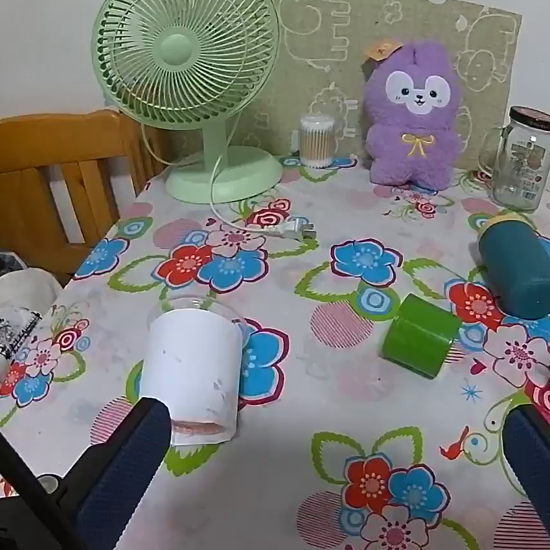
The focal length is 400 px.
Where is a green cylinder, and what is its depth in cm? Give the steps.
Location: (422, 333)
Edge pixels: (405, 367), (435, 306)
Size in pixels = sqrt((435 - 405)^2 + (367 - 306)^2) = 68 px
Real size ≈ 5.1 cm
Depth = focal length * real size / size in pixels = 400 * 5.1 / 68 = 30.0 cm
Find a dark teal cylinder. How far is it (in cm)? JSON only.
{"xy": [526, 281], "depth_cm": 32.8}
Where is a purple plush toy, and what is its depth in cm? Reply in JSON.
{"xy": [411, 96], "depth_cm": 49.6}
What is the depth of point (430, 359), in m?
0.280
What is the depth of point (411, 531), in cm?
20.8
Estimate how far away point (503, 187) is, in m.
0.520
